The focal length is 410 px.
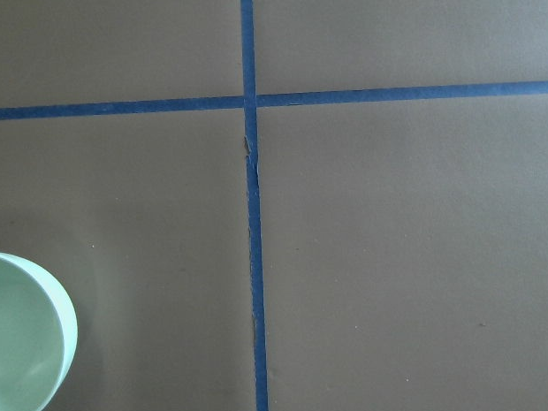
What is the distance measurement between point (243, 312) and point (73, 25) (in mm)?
280

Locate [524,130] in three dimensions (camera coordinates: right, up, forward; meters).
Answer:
(0.205, 0.062, 0.332)

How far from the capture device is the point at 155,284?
1.145ft

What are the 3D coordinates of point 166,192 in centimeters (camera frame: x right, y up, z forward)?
(-9.0, 1.1, 34.5)

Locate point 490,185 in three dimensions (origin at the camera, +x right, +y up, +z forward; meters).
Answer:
(0.178, 0.017, 0.335)

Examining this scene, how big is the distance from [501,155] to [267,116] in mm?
195

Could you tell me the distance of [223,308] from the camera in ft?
1.139

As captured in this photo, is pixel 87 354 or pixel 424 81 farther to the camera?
pixel 87 354

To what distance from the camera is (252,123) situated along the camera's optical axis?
1.116ft

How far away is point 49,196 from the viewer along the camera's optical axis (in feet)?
1.147

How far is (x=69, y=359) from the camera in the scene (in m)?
0.310

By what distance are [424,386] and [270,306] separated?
0.147 metres

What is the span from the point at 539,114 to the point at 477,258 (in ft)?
0.421

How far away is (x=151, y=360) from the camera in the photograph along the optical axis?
35.2 cm

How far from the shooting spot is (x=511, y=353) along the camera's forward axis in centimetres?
33.9

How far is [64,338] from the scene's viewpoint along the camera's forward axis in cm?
29.7

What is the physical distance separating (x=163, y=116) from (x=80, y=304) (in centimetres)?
17.6

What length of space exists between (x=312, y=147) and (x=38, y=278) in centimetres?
23.3

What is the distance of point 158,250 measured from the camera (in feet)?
1.141
